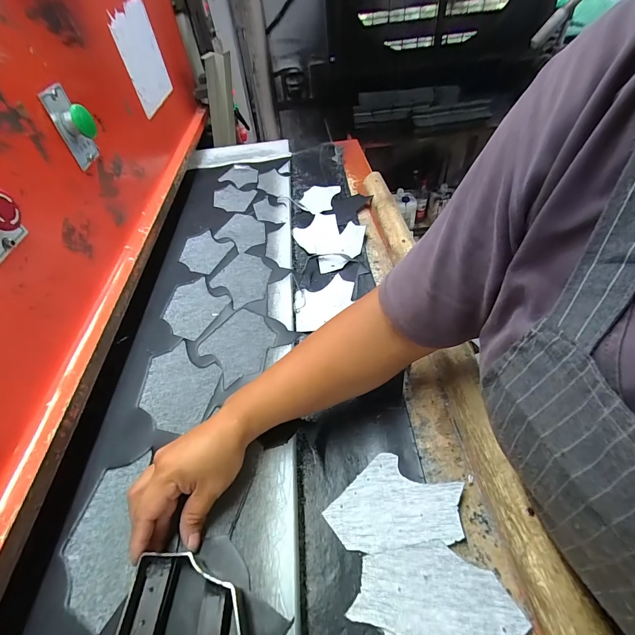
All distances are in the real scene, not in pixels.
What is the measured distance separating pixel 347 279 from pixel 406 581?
423 mm

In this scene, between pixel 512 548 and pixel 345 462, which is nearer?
pixel 512 548

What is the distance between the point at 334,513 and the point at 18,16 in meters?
0.641

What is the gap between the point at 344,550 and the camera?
328 mm

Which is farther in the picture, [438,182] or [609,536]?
[438,182]

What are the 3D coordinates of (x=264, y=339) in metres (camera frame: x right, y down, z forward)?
(-0.077, 0.032, 0.477)

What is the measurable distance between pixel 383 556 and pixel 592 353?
0.267 m

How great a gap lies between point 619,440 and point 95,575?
417 mm

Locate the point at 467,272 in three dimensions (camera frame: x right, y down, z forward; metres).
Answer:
(0.118, -0.036, 0.257)

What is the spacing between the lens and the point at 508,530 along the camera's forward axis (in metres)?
0.301

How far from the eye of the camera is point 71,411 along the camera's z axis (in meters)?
0.353

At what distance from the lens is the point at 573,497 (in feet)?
0.596

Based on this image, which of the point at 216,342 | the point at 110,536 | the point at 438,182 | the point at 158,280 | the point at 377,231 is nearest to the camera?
the point at 110,536

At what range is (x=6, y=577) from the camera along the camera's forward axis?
261mm

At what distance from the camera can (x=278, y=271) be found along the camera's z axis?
58.0cm

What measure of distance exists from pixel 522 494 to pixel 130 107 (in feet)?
2.720

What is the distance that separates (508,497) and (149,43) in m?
0.987

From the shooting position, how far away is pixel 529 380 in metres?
0.203

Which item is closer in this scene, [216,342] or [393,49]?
[216,342]

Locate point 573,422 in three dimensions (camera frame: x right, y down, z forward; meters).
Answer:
(0.140, 0.057, 0.178)

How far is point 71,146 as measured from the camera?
43.0 cm

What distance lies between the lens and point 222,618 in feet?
0.864

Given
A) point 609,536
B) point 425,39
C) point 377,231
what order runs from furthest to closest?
point 425,39 → point 377,231 → point 609,536
